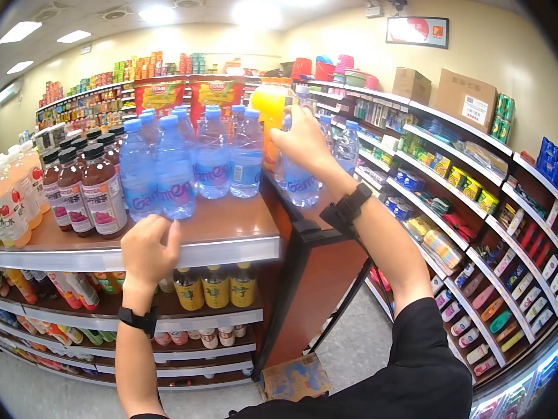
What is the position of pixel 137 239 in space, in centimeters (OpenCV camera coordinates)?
(-20.9, 4.4, 26.5)

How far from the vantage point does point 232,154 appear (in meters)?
0.44

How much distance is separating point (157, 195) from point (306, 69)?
3.44 metres

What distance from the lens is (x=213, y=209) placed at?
0.48 meters

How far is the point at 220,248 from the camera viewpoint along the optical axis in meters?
0.36

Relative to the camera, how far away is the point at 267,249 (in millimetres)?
389

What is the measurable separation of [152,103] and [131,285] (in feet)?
1.97

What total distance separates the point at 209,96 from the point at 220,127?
0.31 meters

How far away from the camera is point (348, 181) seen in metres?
0.29

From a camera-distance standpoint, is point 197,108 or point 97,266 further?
point 197,108

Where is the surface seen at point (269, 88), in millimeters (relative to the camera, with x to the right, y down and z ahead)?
(-26, -390, 611)

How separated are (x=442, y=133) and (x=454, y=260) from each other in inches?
39.25

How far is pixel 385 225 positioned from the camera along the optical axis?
277 millimetres

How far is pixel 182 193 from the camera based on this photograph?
0.35 m

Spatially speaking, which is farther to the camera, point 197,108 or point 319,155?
point 197,108

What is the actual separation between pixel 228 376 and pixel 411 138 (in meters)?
2.21

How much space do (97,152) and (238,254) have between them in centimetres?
31.0

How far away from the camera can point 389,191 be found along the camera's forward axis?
1.81m

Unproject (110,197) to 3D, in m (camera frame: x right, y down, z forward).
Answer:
(-0.280, -0.022, 0.277)

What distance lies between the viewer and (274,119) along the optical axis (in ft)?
1.81
